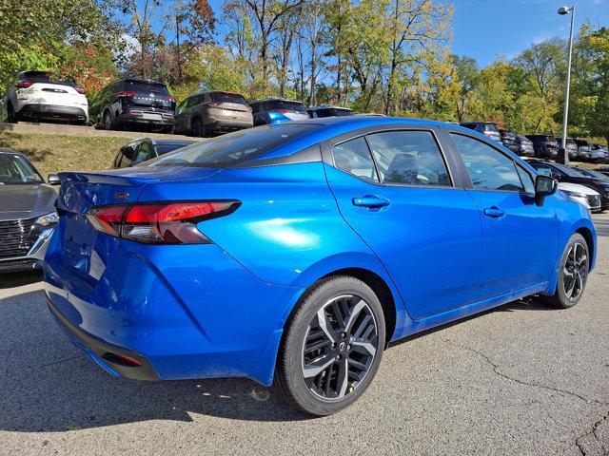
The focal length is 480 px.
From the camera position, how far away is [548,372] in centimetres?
317

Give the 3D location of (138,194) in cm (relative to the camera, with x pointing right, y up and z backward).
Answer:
(-75, 15, -219)

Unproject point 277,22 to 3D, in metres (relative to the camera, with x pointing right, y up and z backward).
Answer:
(-1.83, 13.87, -32.56)

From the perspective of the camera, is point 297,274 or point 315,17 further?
point 315,17

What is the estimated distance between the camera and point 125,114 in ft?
45.2

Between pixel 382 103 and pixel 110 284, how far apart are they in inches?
1344

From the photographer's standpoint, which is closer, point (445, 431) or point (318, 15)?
point (445, 431)

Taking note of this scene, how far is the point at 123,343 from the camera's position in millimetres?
2137

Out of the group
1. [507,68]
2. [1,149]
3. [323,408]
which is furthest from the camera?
[507,68]

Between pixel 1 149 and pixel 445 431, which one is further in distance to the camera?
pixel 1 149

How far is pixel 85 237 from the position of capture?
8.02 ft

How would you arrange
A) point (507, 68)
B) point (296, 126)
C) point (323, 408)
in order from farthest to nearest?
point (507, 68) → point (296, 126) → point (323, 408)

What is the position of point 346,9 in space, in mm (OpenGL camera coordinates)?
(2508, 12935, -28641)

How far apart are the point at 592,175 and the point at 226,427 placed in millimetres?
16084

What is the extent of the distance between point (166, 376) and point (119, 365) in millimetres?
223

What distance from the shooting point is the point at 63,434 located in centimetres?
244

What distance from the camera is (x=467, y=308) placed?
3.40m

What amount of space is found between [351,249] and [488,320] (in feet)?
7.32

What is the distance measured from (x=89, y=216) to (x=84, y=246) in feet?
0.54

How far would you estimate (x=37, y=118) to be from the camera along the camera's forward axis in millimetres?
13633

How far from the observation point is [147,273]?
2.08 meters

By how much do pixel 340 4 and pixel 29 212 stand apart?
27765 millimetres

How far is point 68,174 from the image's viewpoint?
2.78m
